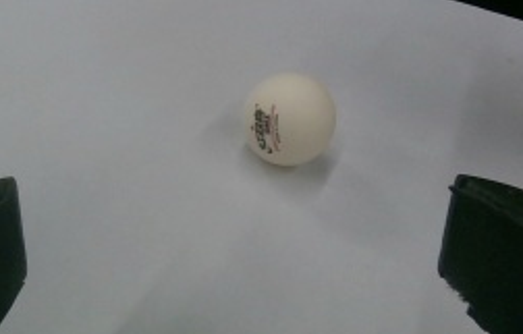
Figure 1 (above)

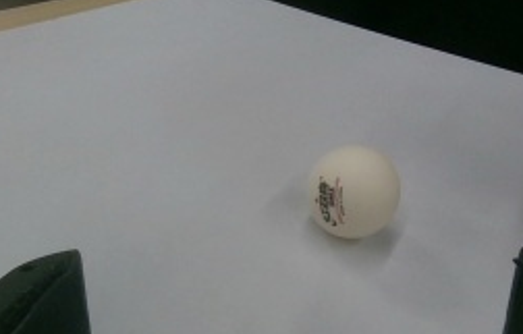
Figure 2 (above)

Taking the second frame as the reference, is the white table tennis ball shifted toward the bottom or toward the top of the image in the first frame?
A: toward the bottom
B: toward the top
B
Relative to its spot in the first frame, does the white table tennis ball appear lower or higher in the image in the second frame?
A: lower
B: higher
A
